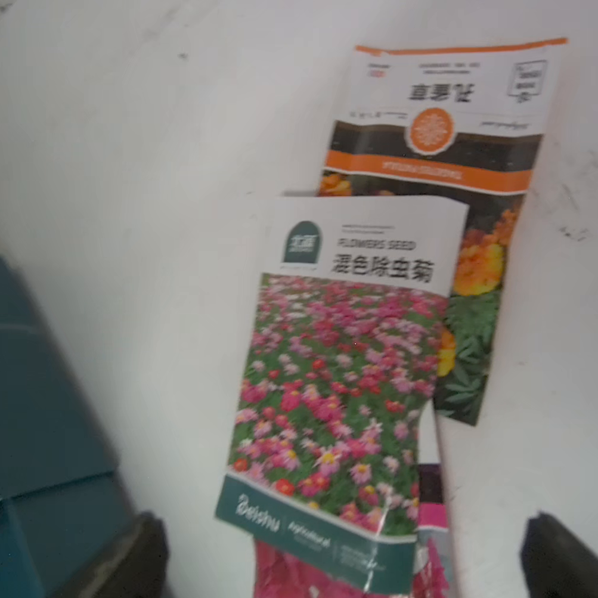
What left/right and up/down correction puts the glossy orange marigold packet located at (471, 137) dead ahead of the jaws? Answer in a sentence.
The gripper is lined up with the glossy orange marigold packet located at (471, 137) once it moves 6.9 cm right and 6.9 cm up.

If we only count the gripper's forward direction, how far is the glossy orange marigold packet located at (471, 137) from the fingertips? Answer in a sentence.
Moving straight along its axis, the tool tip reaches the level of the glossy orange marigold packet located at (471, 137) after 15.4 cm.

